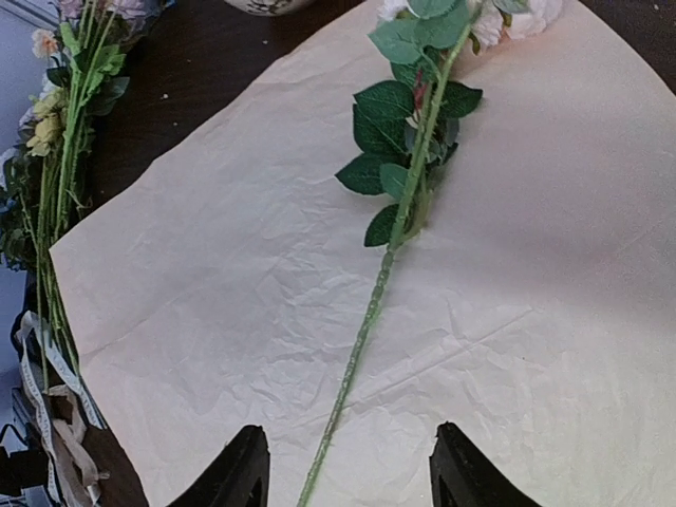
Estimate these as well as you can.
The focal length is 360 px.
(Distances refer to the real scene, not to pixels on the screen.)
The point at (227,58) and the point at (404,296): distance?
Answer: 28.3 cm
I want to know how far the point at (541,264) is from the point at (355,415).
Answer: Somewhere around 14.1 cm.
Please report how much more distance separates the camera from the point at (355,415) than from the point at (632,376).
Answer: 6.4 cm behind.
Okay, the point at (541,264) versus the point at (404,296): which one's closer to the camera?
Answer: The point at (541,264), by the look of it.
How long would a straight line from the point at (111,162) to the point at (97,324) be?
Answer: Just about 20.0 cm.
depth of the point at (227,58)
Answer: Around 30.8 cm.
